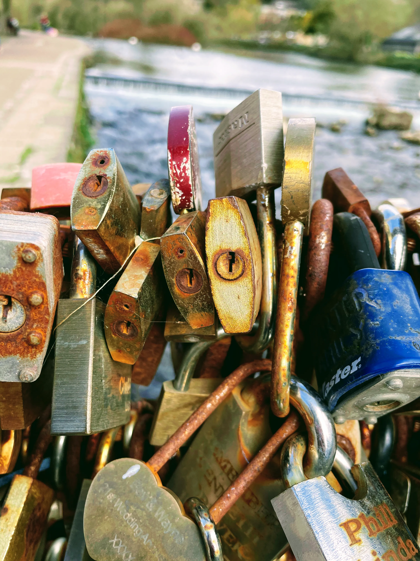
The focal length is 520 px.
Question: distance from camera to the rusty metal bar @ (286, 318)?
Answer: That's 14.5 cm.

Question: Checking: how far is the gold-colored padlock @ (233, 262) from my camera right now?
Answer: Roughly 13.6 cm.

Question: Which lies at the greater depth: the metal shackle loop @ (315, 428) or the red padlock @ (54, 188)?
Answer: The more distant is the red padlock.

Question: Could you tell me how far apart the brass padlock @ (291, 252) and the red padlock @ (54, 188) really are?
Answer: I'd say 8.0 cm.

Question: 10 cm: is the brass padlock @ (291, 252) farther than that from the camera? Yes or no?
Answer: yes

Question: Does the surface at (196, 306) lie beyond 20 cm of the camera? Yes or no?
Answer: no

